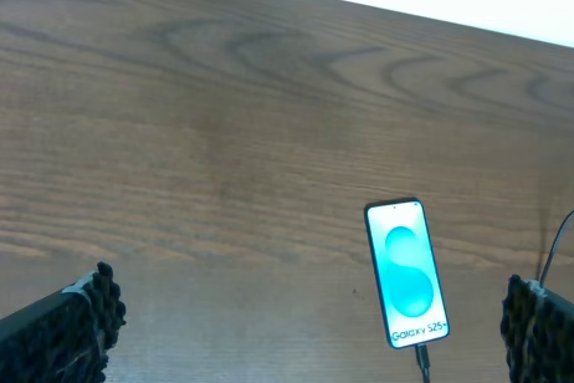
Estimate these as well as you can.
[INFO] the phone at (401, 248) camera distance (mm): 470
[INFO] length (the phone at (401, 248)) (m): 0.160
